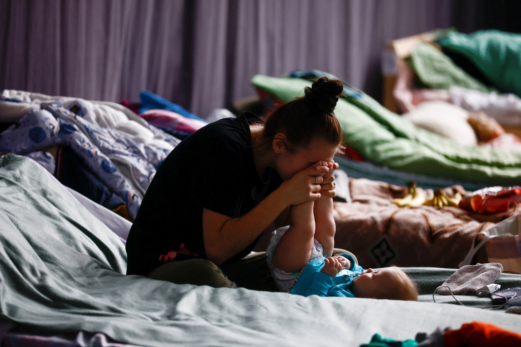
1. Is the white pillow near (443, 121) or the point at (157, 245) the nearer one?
the point at (157, 245)
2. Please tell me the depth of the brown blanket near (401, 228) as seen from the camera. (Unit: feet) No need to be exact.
7 feet
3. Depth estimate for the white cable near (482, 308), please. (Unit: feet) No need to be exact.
5 feet
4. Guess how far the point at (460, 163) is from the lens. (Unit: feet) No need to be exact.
10 feet
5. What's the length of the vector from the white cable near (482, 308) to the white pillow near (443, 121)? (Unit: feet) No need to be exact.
6 feet
